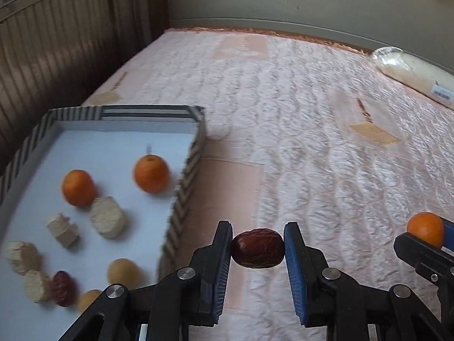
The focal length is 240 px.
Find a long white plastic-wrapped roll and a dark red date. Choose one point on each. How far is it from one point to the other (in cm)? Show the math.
Long white plastic-wrapped roll: pixel (429, 83), depth ≈ 35.2 cm
Dark red date: pixel (257, 247), depth ≈ 11.0 cm
Difference in the image plane ≈ 40.3 cm
Depth difference = 35.2 − 11.0 = 24.2 cm
Total distance = √(difference in the image plane² + depth difference²) = √(40.3² + 24.2²) = 47.0 cm
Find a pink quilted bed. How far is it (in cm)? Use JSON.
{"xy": [337, 161], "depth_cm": 24.1}
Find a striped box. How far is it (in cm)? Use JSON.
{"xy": [186, 168], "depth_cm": 17.6}
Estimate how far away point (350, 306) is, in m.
0.06
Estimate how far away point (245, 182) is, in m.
0.21
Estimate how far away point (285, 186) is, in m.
0.21
